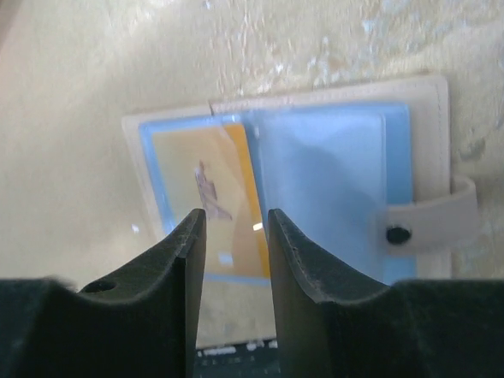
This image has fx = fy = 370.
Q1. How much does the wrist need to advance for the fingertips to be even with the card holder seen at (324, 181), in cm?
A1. The card holder seen at (324, 181) is 2.5 cm ahead.

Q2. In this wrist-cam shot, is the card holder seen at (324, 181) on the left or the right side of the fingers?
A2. Right.

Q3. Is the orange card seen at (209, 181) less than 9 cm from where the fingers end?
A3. yes

